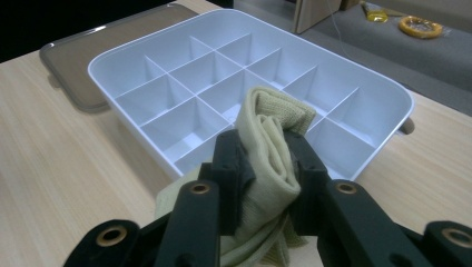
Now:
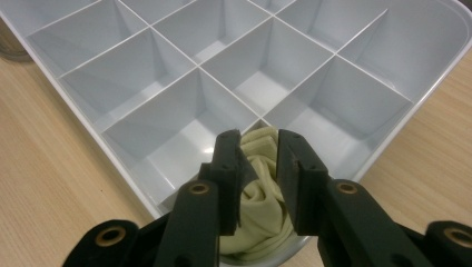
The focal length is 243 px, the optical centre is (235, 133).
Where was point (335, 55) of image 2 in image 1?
[325, 116]
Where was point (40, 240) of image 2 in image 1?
hidden
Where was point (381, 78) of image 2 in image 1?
[360, 134]
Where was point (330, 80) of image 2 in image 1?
[321, 135]
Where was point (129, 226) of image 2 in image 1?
on the gripper
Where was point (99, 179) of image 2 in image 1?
[150, 202]
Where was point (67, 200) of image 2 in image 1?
[126, 217]
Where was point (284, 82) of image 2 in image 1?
hidden
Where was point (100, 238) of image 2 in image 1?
on the gripper
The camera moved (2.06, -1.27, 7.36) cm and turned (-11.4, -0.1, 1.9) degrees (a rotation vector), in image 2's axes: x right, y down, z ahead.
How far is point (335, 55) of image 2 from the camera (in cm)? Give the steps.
In image 1: (325, 116)
Lens distortion: small
Without the rotation = (325, 116) rotated by (11.4, 0.1, -1.9) degrees = (327, 63)
Disparity in x = 327 - 335 = -8 px, too small to triangulate
Depth: about 17.7 cm
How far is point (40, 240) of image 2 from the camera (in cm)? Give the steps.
In image 1: hidden, so can't triangulate
Depth: about 17.4 cm
